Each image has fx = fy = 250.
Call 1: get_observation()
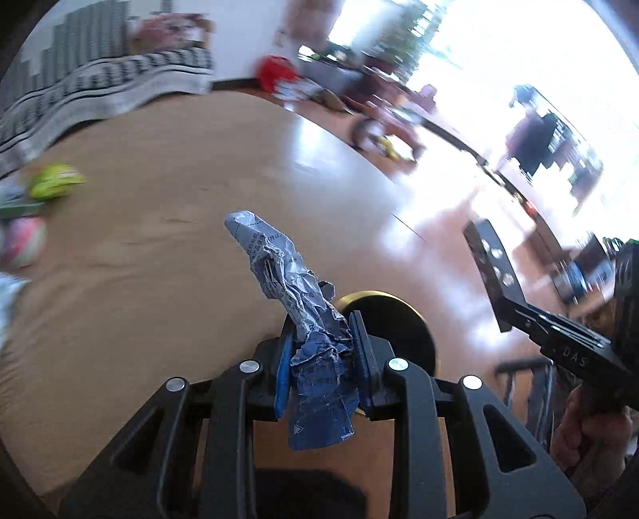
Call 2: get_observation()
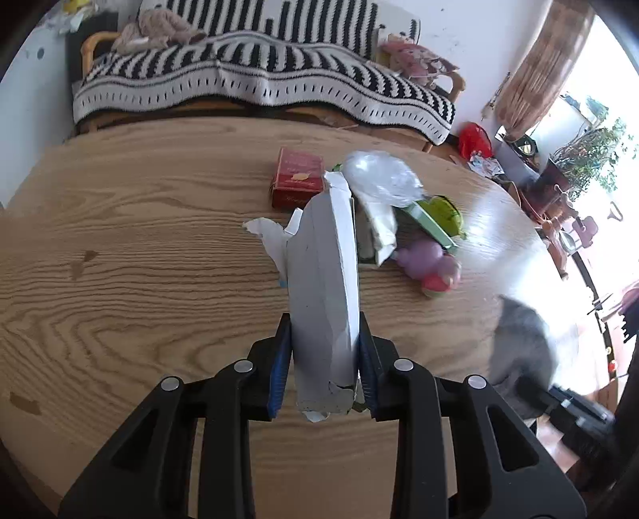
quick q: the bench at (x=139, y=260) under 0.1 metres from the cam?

No

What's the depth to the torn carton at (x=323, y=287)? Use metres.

0.099

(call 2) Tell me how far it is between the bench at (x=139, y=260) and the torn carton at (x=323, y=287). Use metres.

0.191

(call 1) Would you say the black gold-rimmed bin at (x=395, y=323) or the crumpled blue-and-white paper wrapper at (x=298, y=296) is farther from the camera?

black gold-rimmed bin

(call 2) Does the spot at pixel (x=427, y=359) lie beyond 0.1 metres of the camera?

Yes

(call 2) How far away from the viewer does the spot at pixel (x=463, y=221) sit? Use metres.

0.361

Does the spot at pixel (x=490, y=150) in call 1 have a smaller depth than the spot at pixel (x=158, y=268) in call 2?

No

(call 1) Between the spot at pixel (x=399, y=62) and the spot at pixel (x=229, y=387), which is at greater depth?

spot at pixel (x=399, y=62)

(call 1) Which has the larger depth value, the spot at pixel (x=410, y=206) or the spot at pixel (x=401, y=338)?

spot at pixel (x=410, y=206)

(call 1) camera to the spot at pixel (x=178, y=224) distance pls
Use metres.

0.218

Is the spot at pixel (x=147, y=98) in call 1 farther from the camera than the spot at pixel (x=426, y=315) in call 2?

Yes

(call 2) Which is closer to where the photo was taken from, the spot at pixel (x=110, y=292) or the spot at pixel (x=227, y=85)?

spot at pixel (x=110, y=292)

